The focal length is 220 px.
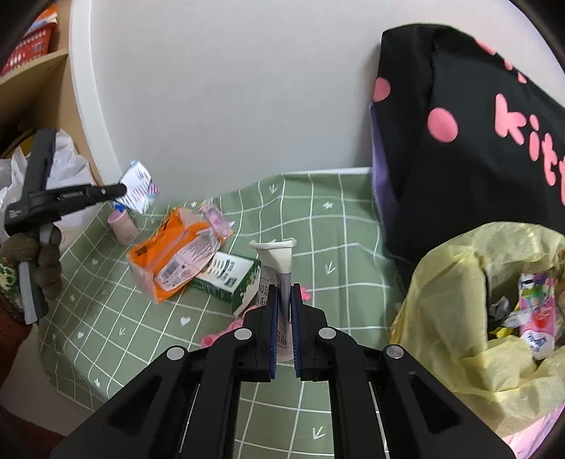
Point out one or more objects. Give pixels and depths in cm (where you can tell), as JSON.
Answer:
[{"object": "shelf", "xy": [42, 71]}, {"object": "yellow trash bag", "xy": [459, 318], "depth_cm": 11.3}, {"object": "squashed paper cup", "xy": [279, 261], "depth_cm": 11.1}, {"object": "green-and-white carton", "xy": [230, 279], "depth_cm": 27.2}, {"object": "orange packet", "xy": [173, 251]}, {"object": "wrapper", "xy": [138, 191], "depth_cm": 24.4}]

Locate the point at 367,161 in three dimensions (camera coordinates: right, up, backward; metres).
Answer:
(0.138, 0.126, -0.322)

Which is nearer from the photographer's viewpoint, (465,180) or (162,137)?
(465,180)

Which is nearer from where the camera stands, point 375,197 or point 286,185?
point 375,197

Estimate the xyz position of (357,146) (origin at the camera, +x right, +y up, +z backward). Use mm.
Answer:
(119, 145, -310)

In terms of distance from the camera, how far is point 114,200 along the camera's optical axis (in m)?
0.226

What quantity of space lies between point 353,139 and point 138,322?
41.7 centimetres

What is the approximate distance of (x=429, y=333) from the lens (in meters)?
0.138

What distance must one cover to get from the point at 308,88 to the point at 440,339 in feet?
1.109

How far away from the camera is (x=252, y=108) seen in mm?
297

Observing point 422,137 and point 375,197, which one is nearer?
point 422,137

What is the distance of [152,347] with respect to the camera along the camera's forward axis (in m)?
0.216

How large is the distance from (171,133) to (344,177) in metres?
0.322

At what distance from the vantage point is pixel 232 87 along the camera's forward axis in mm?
275

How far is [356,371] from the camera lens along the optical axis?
0.180ft

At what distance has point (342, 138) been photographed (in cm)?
30.6

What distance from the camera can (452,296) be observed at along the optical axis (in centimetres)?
13.1

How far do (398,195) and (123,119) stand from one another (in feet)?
1.746
